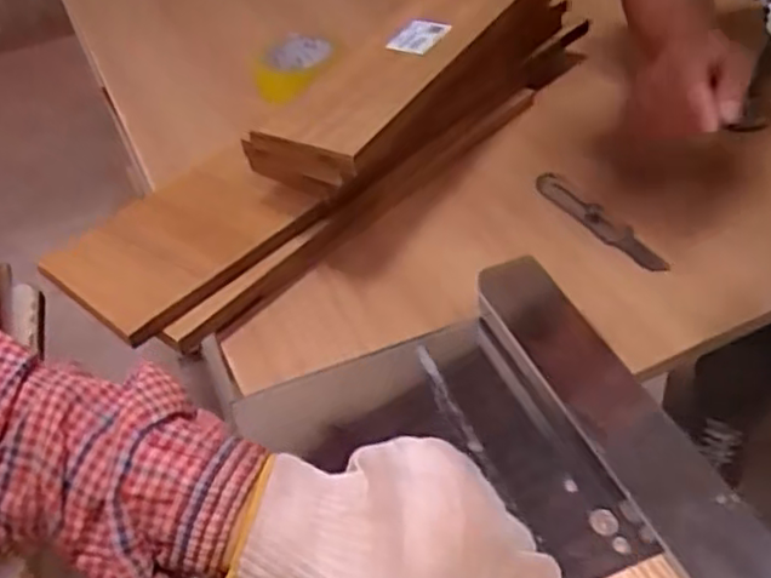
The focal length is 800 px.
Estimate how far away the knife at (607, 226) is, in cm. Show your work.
Edge pixels: (536, 177), (668, 270)
Real size parallel to the image plane ~ 15.0 cm
Apparent size = sqrt((668 - 536)**2 + (270 - 177)**2) = 161 px
Depth = focal length * real size / apparent size = 800 * 15.0 / 161 = 74.5 cm
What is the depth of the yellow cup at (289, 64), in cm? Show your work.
Edge pixels: (322, 37), (262, 98)
Real size parallel to the image plane ~ 10.5 cm
Apparent size = sqrt((322 - 262)**2 + (98 - 37)**2) = 86 px
Depth = focal length * real size / apparent size = 800 * 10.5 / 86 = 97.7 cm
